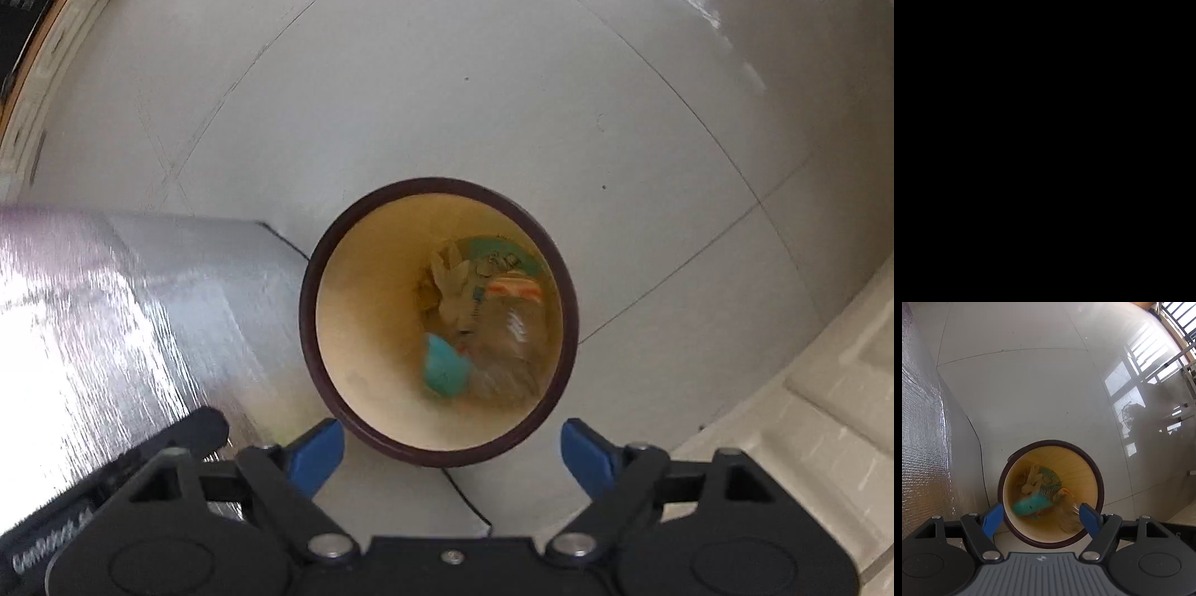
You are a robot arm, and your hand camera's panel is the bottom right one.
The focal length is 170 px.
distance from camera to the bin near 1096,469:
379 millimetres
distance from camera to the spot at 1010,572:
50 millimetres
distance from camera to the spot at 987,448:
575 millimetres
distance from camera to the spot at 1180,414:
901 millimetres
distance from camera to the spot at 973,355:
643 millimetres
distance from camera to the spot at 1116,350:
861 millimetres
